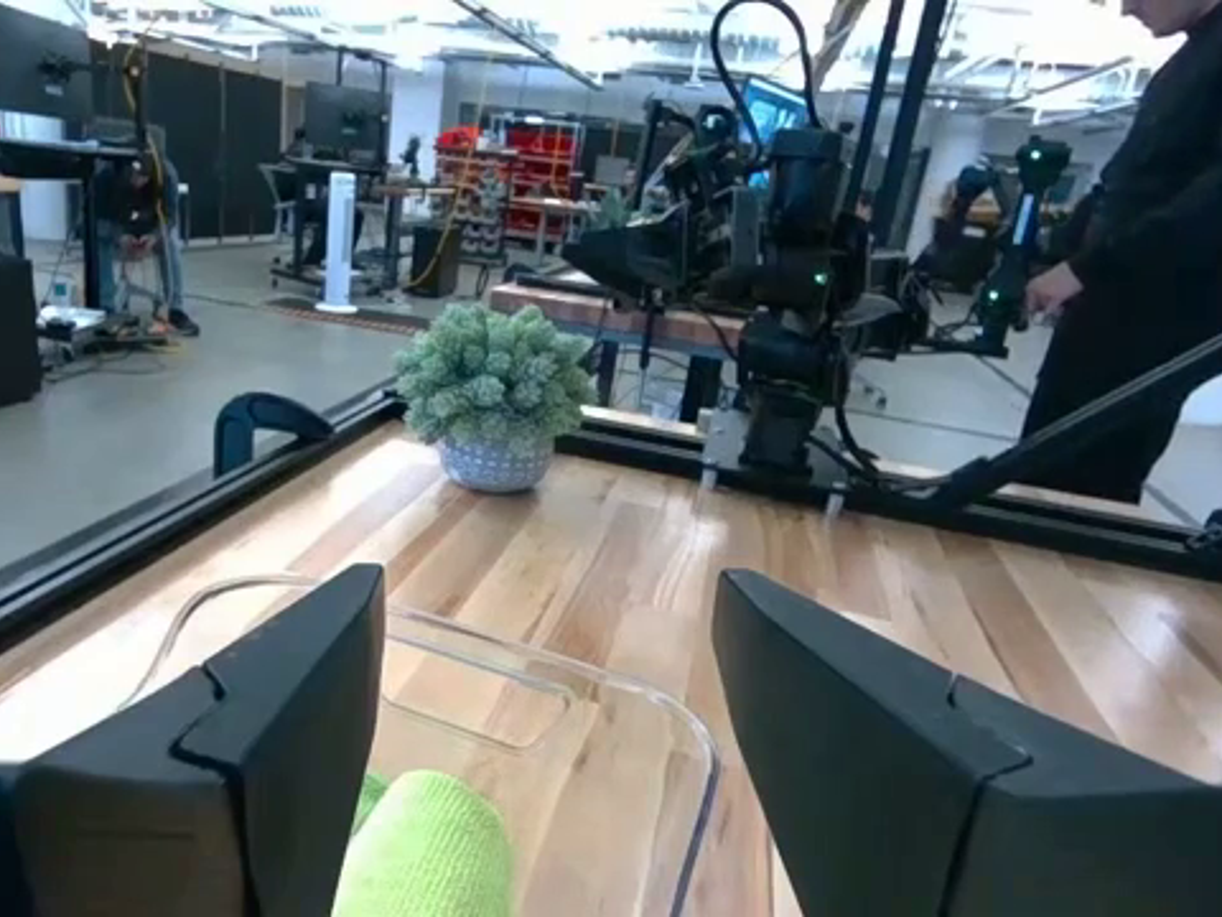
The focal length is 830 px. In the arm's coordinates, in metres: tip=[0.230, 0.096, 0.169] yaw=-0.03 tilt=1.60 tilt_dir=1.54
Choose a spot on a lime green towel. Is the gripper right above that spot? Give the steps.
Lime green towel: at (428, 849)
Going straight down, the gripper lands: below the image
Offset right in the image ~ -0.016 m
Offset up in the image ~ 0.098 m
Image right, in the arm's axes = (cos(yaw), sin(yaw)) = (cos(-0.03), sin(-0.03)) = (1.000, -0.030)
Image up, in the arm's axes = (-sin(yaw), cos(yaw)) = (0.030, 1.000)
Move = offset right * image right + offset up * image up = -0.016 * (1.000, -0.030) + 0.098 * (0.030, 1.000) = (-0.013, 0.098) m
New position = tip + move = (0.230, 0.096) + (-0.013, 0.098) = (0.217, 0.194) m
Distance to move = sqrt((-0.013)**2 + 0.098**2) = 0.099 m
Lined up (within 0.02 m)? 0.099 >= 0.02, so no
